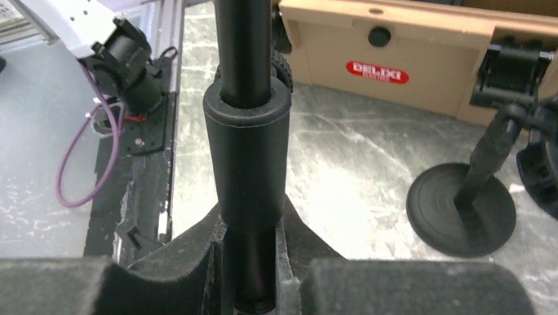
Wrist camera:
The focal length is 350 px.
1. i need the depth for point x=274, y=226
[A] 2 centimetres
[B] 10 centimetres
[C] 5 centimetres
B
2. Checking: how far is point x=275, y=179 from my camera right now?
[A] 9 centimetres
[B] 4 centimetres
A
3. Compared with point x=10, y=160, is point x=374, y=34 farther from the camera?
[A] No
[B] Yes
A
